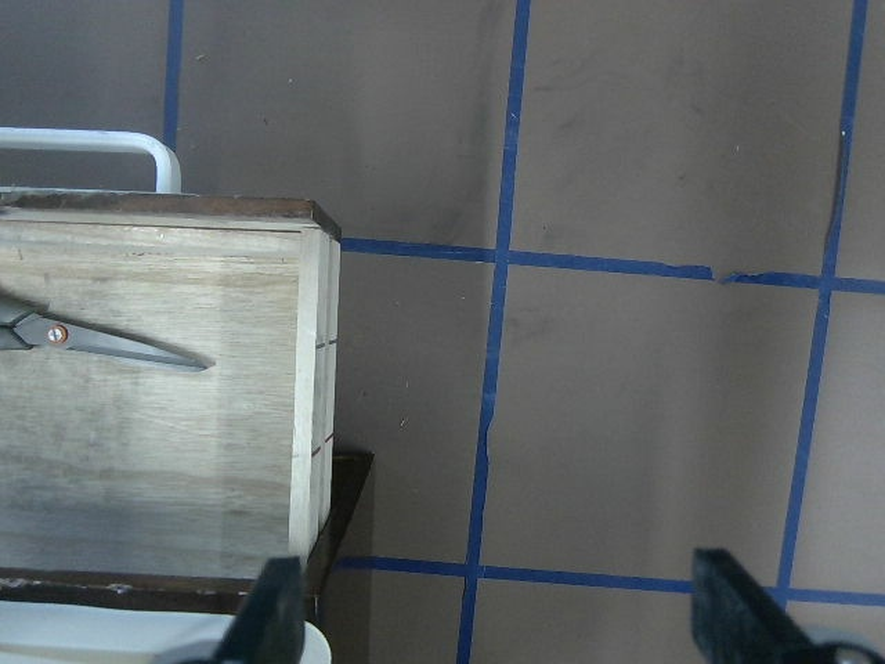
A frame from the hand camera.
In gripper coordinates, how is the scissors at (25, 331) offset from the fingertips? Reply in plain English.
0.240 m to the left, 0.040 m up and 0.187 m forward from the fingertips.
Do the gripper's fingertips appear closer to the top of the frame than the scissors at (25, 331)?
No.
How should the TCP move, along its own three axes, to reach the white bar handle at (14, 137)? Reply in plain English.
0.225 m to the left, 0.137 m up and 0.165 m forward in the gripper frame.
